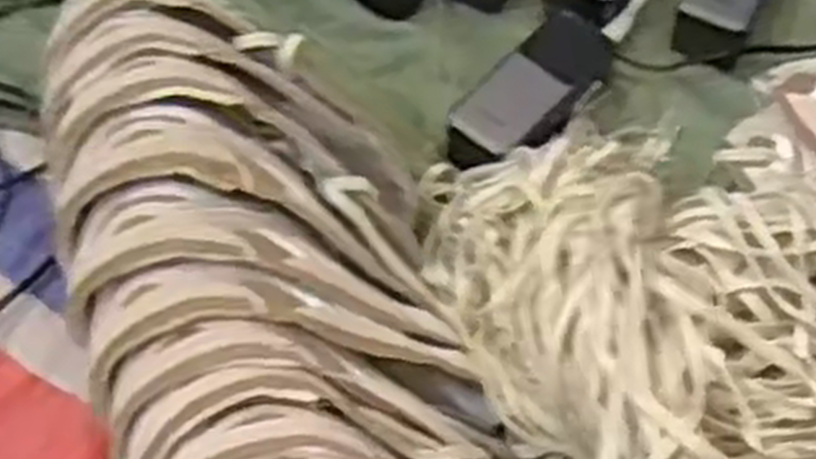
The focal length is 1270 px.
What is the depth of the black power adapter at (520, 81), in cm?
86.3
